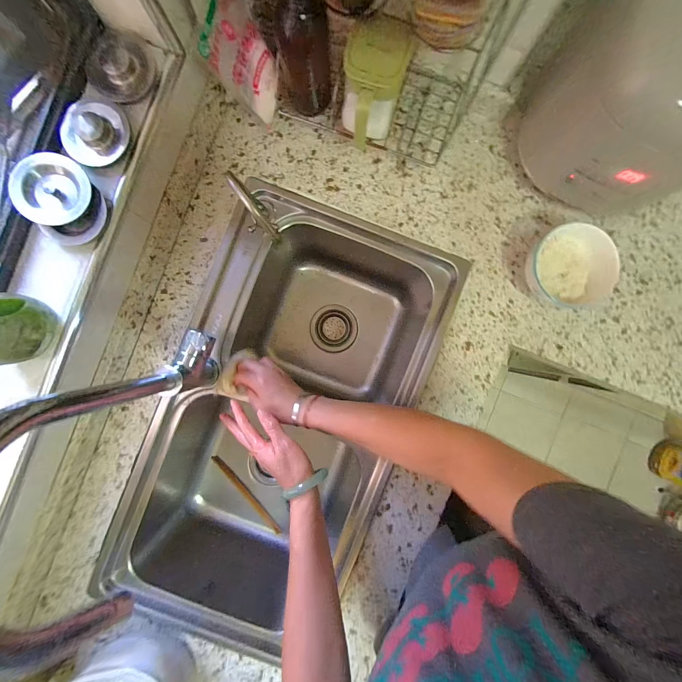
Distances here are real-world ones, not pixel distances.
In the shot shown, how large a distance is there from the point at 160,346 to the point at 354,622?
56.8 centimetres

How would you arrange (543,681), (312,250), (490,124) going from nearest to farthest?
(543,681), (490,124), (312,250)

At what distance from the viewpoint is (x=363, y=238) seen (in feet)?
1.640

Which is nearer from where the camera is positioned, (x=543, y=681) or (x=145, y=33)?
(x=543, y=681)

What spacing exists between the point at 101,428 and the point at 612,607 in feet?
2.067

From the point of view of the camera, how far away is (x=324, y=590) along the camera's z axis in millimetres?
350

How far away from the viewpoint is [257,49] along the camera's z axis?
396 mm

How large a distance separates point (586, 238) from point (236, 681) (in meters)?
0.913

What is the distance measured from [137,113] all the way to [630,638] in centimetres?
64.7

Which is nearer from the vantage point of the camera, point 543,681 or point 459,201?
point 543,681

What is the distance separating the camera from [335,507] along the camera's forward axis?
658 millimetres

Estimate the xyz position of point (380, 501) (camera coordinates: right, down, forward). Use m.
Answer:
(0.067, 0.269, 0.494)

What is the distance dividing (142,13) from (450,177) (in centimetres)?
45.0

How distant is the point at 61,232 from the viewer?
0.375 metres

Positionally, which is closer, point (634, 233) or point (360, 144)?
point (360, 144)

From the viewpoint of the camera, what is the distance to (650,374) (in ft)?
1.635

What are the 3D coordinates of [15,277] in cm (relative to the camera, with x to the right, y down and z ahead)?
(-41.8, -8.2, 37.7)

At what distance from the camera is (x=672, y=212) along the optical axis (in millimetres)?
495

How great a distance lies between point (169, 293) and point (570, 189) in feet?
2.128

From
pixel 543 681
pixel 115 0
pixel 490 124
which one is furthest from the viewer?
pixel 490 124

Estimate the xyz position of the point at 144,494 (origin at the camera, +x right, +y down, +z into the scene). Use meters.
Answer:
(-0.334, 0.261, 0.499)

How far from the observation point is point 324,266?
2.198 feet

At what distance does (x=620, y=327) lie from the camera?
19.57 inches
